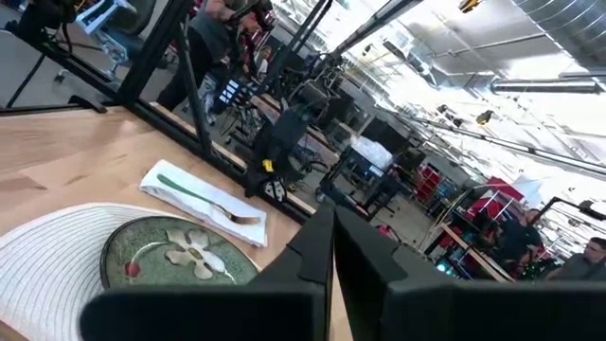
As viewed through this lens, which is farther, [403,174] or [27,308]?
[403,174]

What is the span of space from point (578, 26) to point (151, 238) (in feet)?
11.060

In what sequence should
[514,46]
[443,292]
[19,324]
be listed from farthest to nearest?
[514,46] → [19,324] → [443,292]

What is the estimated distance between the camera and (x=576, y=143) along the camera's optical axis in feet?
13.545

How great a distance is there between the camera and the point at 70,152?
0.454 m

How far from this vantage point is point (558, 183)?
4.233m

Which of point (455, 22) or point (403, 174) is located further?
point (403, 174)

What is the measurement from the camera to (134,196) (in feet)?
1.517

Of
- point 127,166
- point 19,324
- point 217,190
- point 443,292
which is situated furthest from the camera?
point 217,190

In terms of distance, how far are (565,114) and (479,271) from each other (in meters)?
2.386

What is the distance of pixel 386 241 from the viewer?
0.251 ft

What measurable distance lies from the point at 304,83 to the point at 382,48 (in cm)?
468.0

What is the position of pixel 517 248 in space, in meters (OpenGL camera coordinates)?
(2.479, -0.890, -3.474)

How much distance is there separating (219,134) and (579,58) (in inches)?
140.71

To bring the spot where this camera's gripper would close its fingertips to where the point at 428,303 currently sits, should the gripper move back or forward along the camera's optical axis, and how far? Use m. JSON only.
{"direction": "back", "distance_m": 0.066}

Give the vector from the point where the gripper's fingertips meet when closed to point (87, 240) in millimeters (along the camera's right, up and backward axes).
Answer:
(-245, -58, -226)

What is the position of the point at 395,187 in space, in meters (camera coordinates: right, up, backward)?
(1.289, -0.222, -4.167)

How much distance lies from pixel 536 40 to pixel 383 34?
199.4cm

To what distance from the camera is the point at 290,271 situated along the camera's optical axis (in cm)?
6.2

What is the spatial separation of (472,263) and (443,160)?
5.672ft

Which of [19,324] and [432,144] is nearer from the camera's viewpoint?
[19,324]

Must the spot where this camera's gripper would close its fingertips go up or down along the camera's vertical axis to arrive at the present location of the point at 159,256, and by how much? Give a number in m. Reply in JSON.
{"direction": "down", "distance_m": 0.086}

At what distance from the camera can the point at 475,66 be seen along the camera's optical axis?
462.6cm

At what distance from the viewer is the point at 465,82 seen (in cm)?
468.5

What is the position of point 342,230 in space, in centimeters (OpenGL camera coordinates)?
(1.2, -1.7, -8.6)

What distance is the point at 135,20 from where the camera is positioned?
2329mm

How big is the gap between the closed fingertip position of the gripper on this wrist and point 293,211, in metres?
0.693
